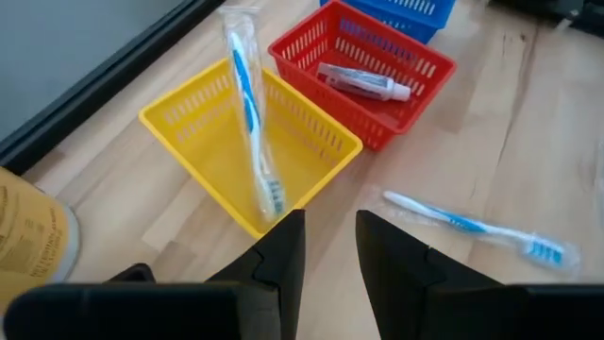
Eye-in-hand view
If this image were mirrored left-to-right, would the toothpaste tube seen at column 362, row 82 then be to the left or right of the blue-and-white toothbrush seen at column 251, row 113? left
To approach the toothpaste tube seen at column 362, row 82 from the side facing the blue-and-white toothbrush seen at column 251, row 113, do I come in from the right or left, in the camera view? left
